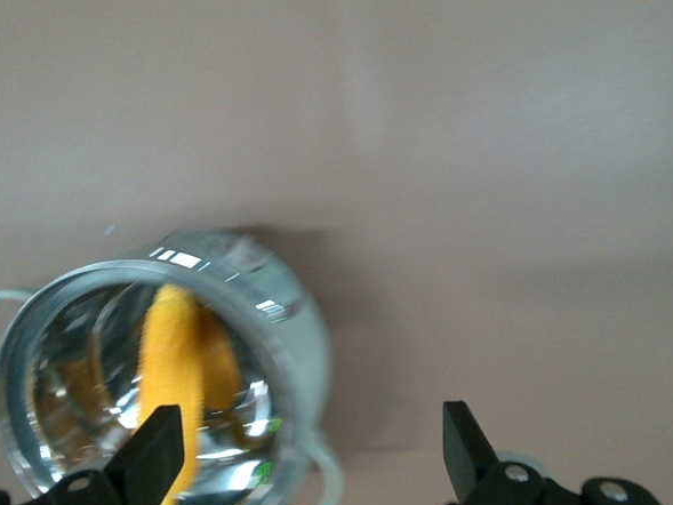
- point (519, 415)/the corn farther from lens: point (519, 415)
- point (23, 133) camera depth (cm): 43.2
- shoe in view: no
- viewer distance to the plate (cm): not in this picture
